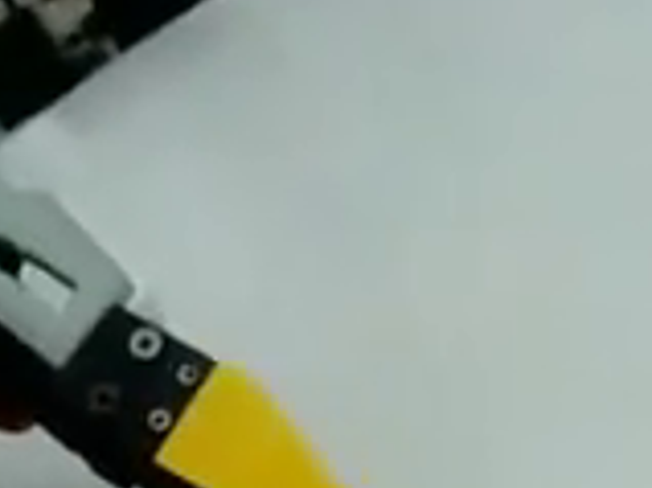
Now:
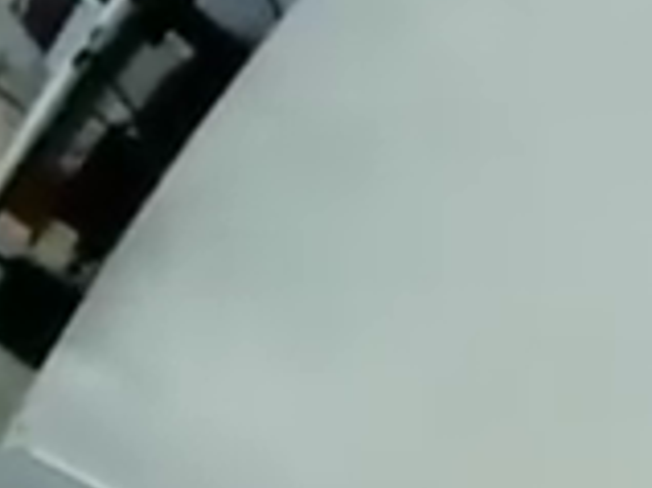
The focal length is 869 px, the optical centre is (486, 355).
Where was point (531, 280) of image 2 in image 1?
[578, 250]
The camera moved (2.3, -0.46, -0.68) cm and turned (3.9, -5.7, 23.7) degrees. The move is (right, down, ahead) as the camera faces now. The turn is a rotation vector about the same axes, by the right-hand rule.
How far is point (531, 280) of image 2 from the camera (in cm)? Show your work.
Same point in image 1: (578, 250)
Lens distortion: small
With the camera's turn undone = (578, 250) rotated by (-3.9, 5.7, -23.7) degrees = (625, 261)
Shift in x = 625 - 531 = 94 px
Pixels from centre = 625 - 486 = 139 px
Depth = (focal length * move right - pixels from centre * move ahead) / shift = (869 * 2.3 - 139 * (-0.68)) / 94 = (1998.7 - (-94.52)) / 94 = 2093.22 / 94 = 22.3 cm
